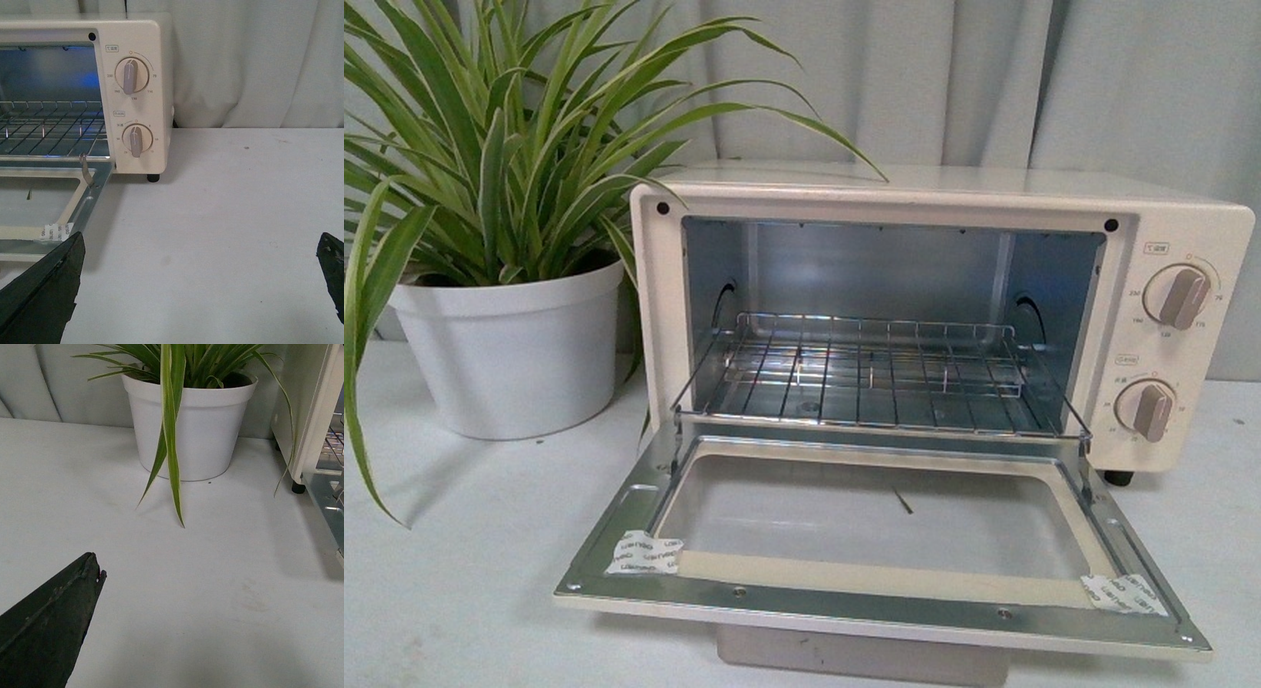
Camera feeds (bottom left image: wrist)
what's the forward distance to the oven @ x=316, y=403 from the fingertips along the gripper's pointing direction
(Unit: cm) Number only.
26.4

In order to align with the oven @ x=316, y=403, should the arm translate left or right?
right

